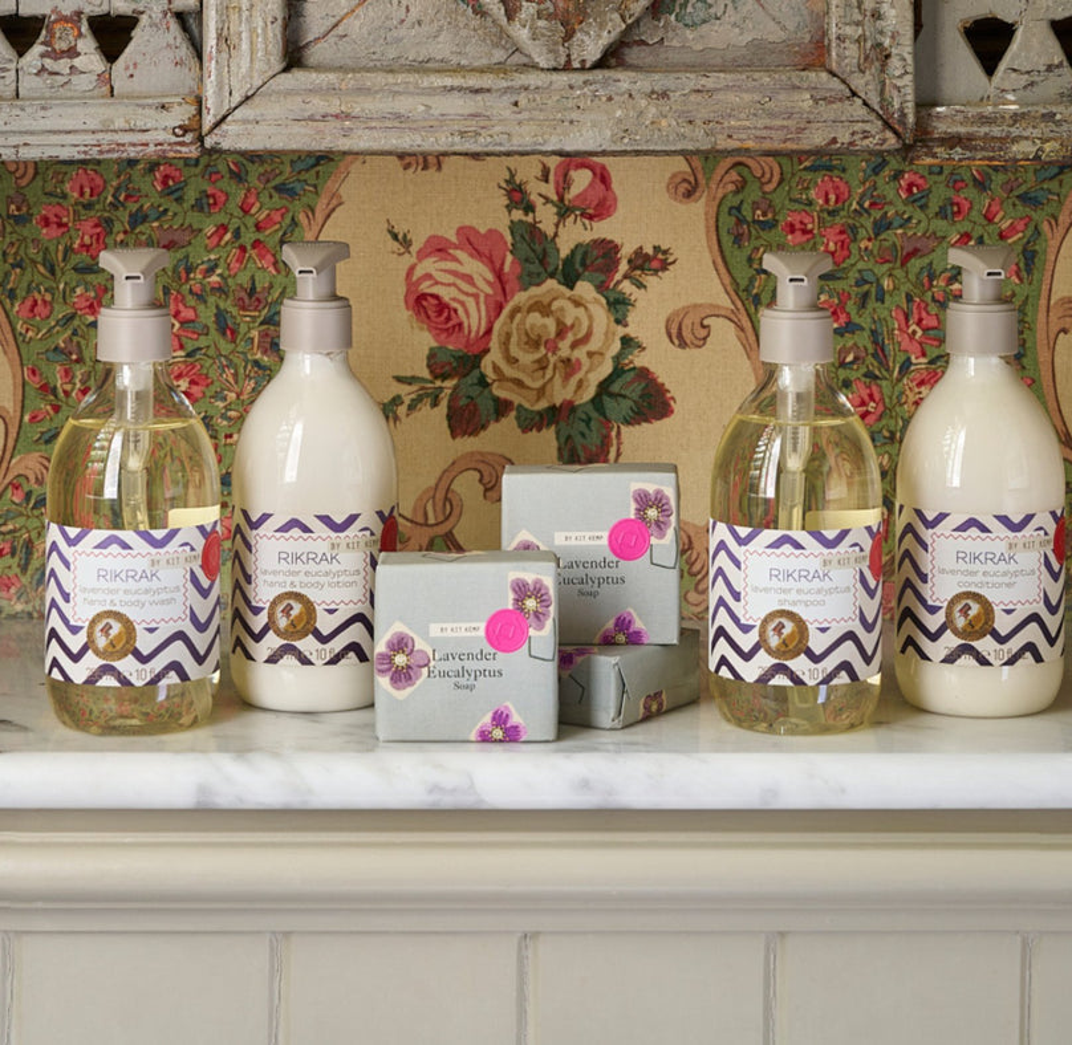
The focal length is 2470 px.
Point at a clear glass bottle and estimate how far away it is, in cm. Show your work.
Position in the image: (804, 536)
Edges: (796, 253), (796, 731)
Size in the image = 731 − 253 = 478 px
Physical size ≈ 18.1 cm
Distance = focal length × physical size / size in the image = 2470 × 18.1 / 478 = 93.5 cm
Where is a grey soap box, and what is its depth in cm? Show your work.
Position in the image: (466, 646)
Edges: (462, 739), (470, 552)
Size in the image = √((470 − 462)² + (739 − 552)²) = 187 px
Physical size ≈ 7.0 cm
Distance = focal length × physical size / size in the image = 2470 × 7.0 / 187 = 92.5 cm
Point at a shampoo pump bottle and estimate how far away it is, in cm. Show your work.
Position in the image: (133, 532)
Edges: (129, 731), (137, 249)
Size in the image = √((137 − 129)² + (731 − 249)²) = 482 px
Physical size ≈ 18.2 cm
Distance = focal length × physical size / size in the image = 2470 × 18.2 / 482 = 93.3 cm
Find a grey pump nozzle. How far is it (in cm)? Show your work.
Position in the image: (981, 304)
Edges: (981, 354), (982, 247)
Size in the image = √((982 − 981)² + (354 − 247)²) = 107 px
Physical size ≈ 4.1 cm
Distance = focal length × physical size / size in the image = 2470 × 4.1 / 107 = 94.6 cm
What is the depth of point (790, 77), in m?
0.955
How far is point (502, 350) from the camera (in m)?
1.079
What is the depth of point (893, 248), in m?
1.072
